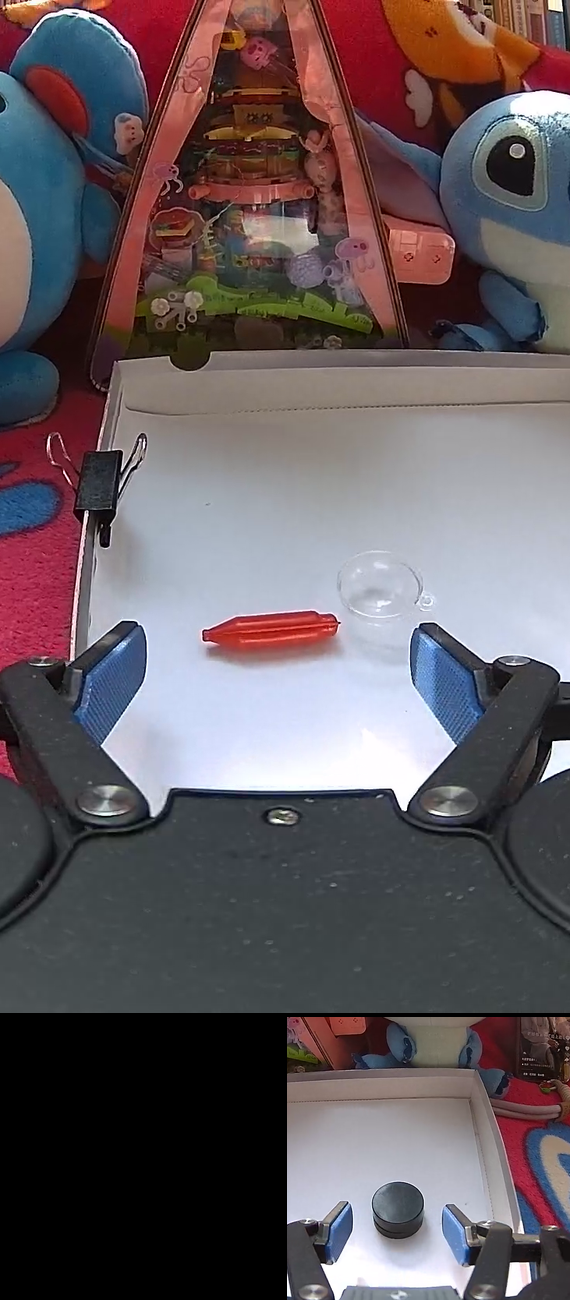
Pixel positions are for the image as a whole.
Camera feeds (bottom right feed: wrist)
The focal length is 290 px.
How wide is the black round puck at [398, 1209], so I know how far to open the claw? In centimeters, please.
3.2 cm

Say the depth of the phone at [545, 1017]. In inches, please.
11.7 in

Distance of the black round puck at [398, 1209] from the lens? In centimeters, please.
17.7 cm

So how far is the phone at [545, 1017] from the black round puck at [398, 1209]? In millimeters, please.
281 mm

